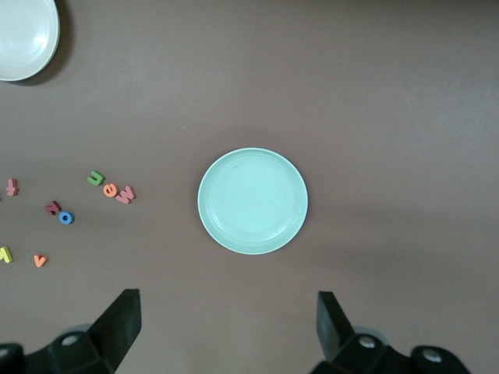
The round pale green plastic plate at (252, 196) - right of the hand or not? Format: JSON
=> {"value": true}
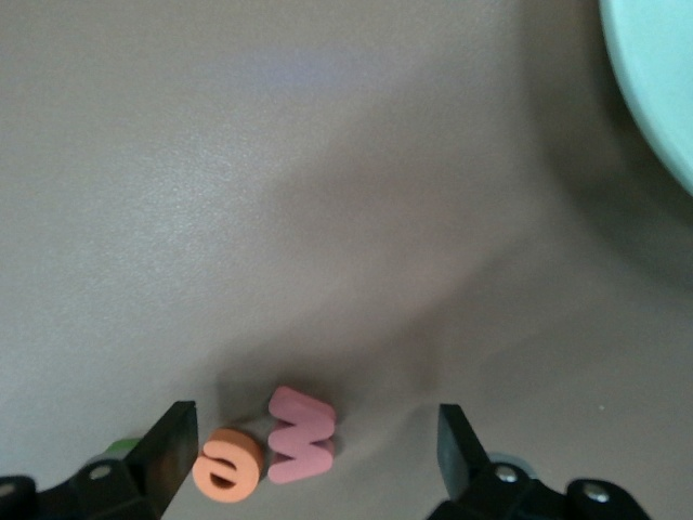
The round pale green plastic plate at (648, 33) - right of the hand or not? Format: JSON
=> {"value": true}
